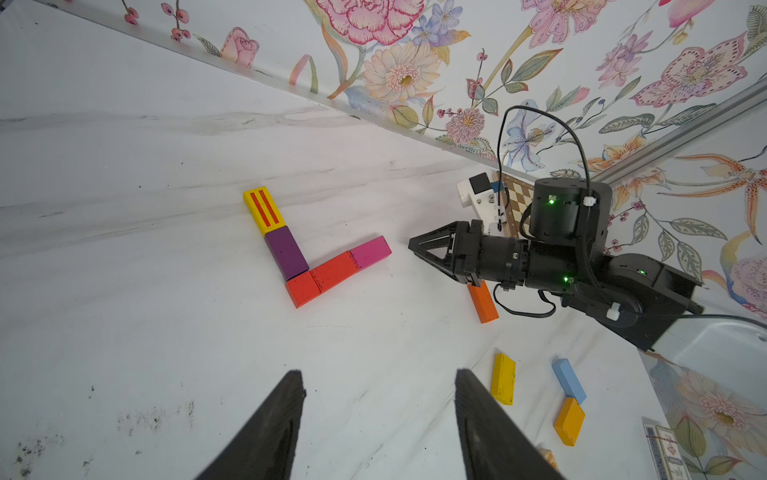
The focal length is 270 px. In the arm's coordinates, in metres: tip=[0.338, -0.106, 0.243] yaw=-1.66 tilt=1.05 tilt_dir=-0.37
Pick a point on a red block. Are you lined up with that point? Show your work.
Red block: at (339, 267)
Spot straight below the gripper: (283, 393)
Gap right in the image ≈ 0.045 m
Gap up in the image ≈ 0.134 m
Image right, in the arm's axes = (cos(yaw), sin(yaw)) = (cos(-1.66), sin(-1.66)) = (-0.089, -0.996)
Image up, in the arm's axes = (-sin(yaw), cos(yaw)) = (0.996, -0.089)
Move = gap right × image right + gap up × image up = 0.045 × (-0.089, -0.996) + 0.134 × (0.996, -0.089) = (0.129, -0.057) m
Goal = tip + move = (0.338, -0.106) + (0.129, -0.057) = (0.467, -0.163) m
Distance to move = √(0.129² + (-0.057)²) = 0.141 m
Lined up (within 0.02 m)? 0.141 ≥ 0.02, so no
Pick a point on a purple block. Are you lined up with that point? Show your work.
Purple block: at (291, 262)
Spot straight below the gripper: (283, 393)
Gap right in the image ≈ -0.014 m, ignoring height (the point only appears right of the landing spot because of the viewpoint)
Gap up in the image ≈ 0.128 m
Image right, in the arm's axes = (cos(yaw), sin(yaw)) = (cos(-1.66), sin(-1.66)) = (-0.089, -0.996)
Image up, in the arm's axes = (-sin(yaw), cos(yaw)) = (0.996, -0.089)
Move = gap right × image right + gap up × image up = -0.014 × (-0.089, -0.996) + 0.128 × (0.996, -0.089) = (0.129, 0.003) m
Goal = tip + move = (0.338, -0.106) + (0.129, 0.003) = (0.467, -0.103) m
Distance to move = √(0.129² + 0.003²) = 0.129 m
Lined up (within 0.02 m)? 0.129 ≥ 0.02, so no
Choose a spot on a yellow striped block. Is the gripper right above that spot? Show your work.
Yellow striped block: at (267, 217)
Spot straight below the gripper: (283, 393)
Gap right in the image ≈ -0.051 m
Gap up in the image ≈ 0.177 m
Image right, in the arm's axes = (cos(yaw), sin(yaw)) = (cos(-1.66), sin(-1.66)) = (-0.089, -0.996)
Image up, in the arm's axes = (-sin(yaw), cos(yaw)) = (0.996, -0.089)
Move = gap right × image right + gap up × image up = -0.051 × (-0.089, -0.996) + 0.177 × (0.996, -0.089) = (0.181, 0.035) m
Goal = tip + move = (0.338, -0.106) + (0.181, 0.035) = (0.519, -0.071) m
Distance to move = √(0.181² + 0.035²) = 0.184 m
Lined up (within 0.02 m)? 0.184 ≥ 0.02, so no
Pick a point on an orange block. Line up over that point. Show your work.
Orange block: at (483, 299)
Spot straight below the gripper: (283, 393)
Gap right in the image ≈ 0.287 m
Gap up in the image ≈ 0.126 m
Image right, in the arm's axes = (cos(yaw), sin(yaw)) = (cos(-1.66), sin(-1.66)) = (-0.089, -0.996)
Image up, in the arm's axes = (-sin(yaw), cos(yaw)) = (0.996, -0.089)
Move = gap right × image right + gap up × image up = 0.287 × (-0.089, -0.996) + 0.126 × (0.996, -0.089) = (0.100, -0.297) m
Goal = tip + move = (0.338, -0.106) + (0.100, -0.297) = (0.438, -0.403) m
Distance to move = √(0.100² + (-0.297)²) = 0.313 m
Already lined up (within 0.02 m)? 0.313 ≥ 0.02, so no
